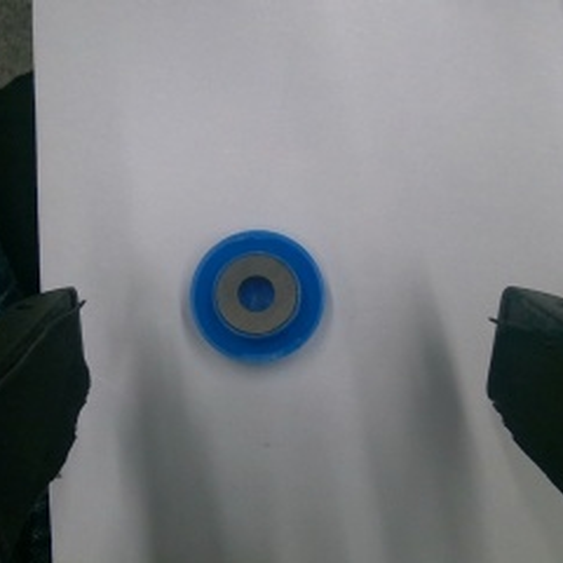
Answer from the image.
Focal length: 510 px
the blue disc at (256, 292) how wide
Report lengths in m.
about 0.028 metres
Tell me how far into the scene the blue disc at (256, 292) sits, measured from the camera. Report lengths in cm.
about 11.0 centimetres
